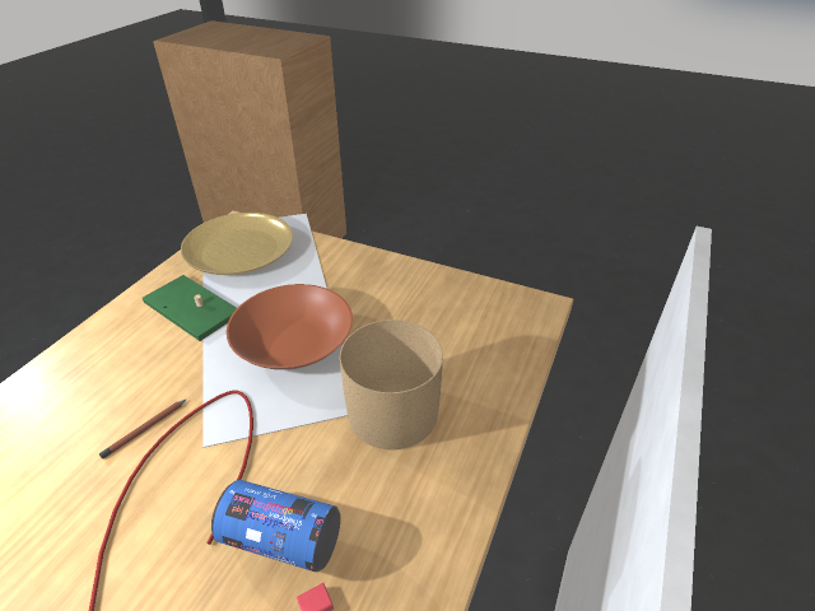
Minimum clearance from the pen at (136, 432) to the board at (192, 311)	4.6 inches
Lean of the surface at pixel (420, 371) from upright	2°
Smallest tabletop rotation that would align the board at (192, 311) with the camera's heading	52°
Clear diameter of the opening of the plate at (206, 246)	7.8 inches
